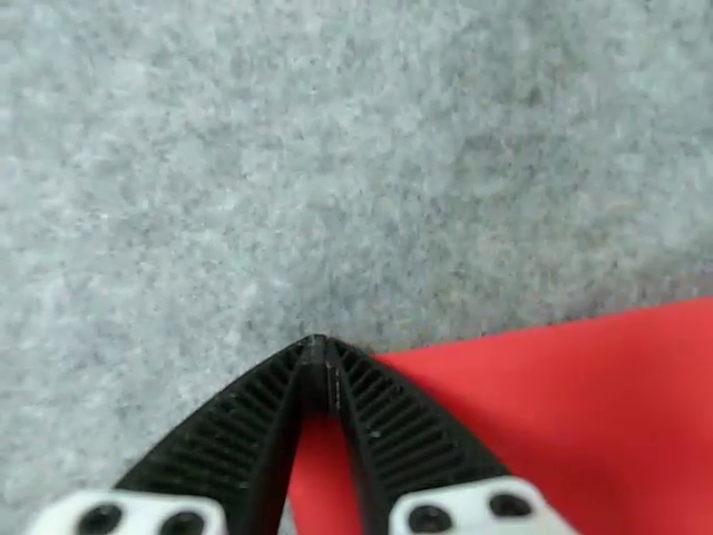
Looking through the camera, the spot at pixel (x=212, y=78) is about 4.8 inches away.
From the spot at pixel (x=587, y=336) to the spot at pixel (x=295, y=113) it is 3.5 inches.
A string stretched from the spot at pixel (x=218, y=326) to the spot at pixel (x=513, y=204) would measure 3.1 inches.
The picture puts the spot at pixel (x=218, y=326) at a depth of 4.8 inches.
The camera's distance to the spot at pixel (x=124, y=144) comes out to 4.8 inches.
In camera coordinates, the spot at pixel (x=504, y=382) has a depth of 4.7 inches.
